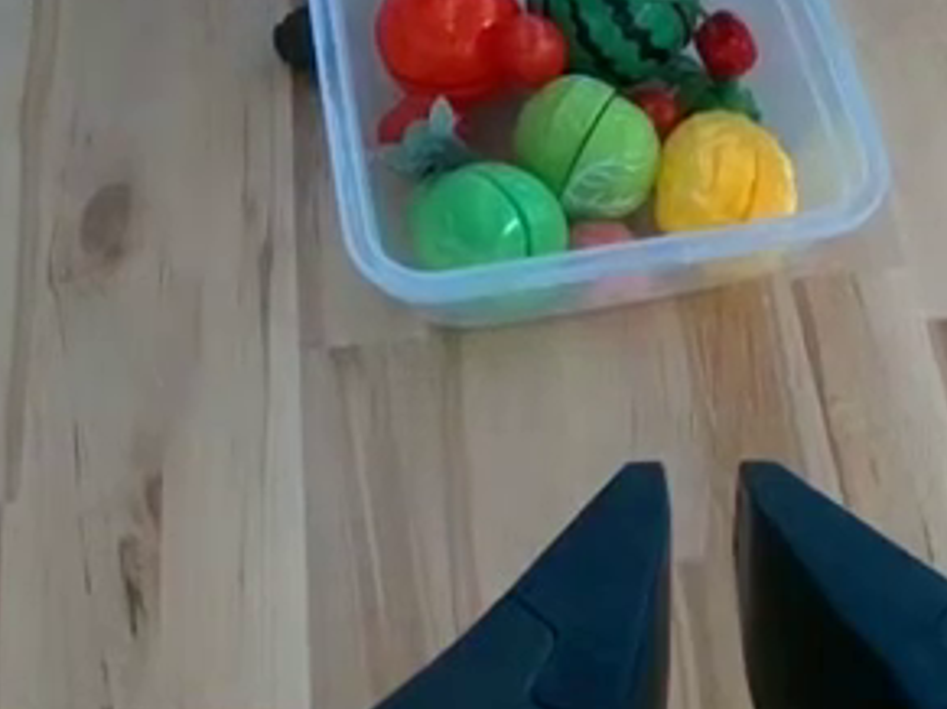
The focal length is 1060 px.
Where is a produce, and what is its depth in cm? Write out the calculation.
Position in the image: (584, 131)
Edges: (539, 91), (643, 203)
Size in pixels = √((643 - 539)² + (203 - 91)²) = 153 px
Actual size ≈ 5.5 cm
Depth = focal length × actual size / size in pixels = 1060 × 5.5 / 153 = 38.1 cm
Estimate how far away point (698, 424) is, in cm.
38.0
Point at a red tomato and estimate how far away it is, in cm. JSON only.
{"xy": [447, 1], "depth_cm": 40.6}
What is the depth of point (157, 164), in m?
0.410
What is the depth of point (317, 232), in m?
0.402
